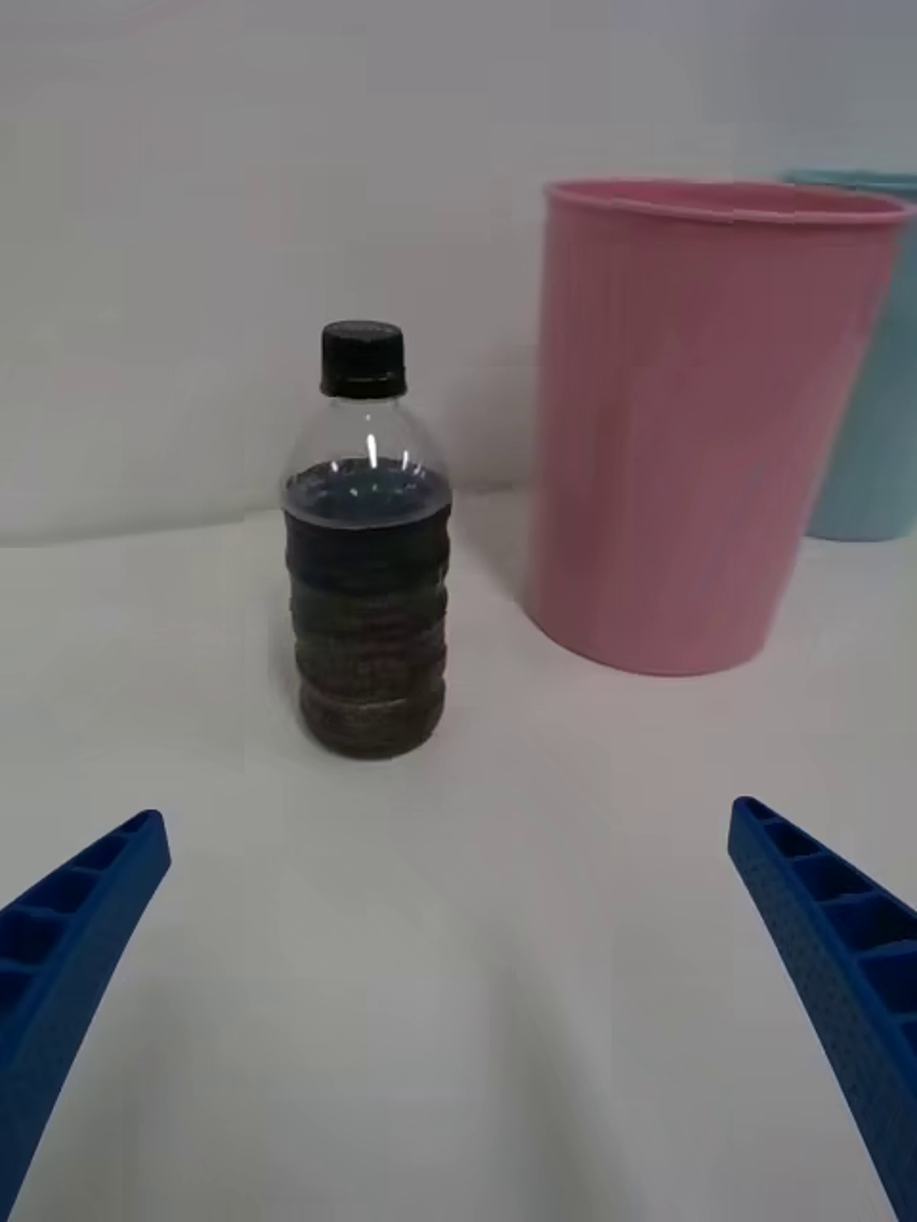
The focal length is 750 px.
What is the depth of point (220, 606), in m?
0.45
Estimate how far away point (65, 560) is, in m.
0.49
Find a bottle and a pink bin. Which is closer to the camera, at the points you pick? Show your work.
Bottle: pixel (369, 556), depth ≈ 28.5 cm
Pink bin: pixel (705, 422), depth ≈ 32.8 cm
Comparison: 28.5 < 32.8
Answer: bottle
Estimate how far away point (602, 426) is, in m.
0.35
